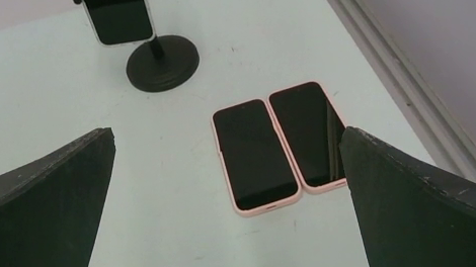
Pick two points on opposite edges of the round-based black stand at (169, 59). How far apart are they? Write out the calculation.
Physical span ~ 10.7 cm
Opposite edges: (129, 80), (194, 47)
Span in pixels = sqrt((194 - 129)**2 + (80 - 47)**2) = 73 px
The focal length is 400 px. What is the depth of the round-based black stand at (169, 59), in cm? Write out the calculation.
Depth = focal length * physical span / span in pixels = 400 * 10.7 / 73 = 58.6 cm
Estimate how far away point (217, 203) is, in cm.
43.4
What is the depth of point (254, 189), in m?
0.428
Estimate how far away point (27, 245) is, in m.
0.088
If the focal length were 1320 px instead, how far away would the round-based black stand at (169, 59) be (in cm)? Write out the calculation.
Depth = focal length * physical span / span in pixels = 1320 * 10.7 / 73 = 193.5 cm
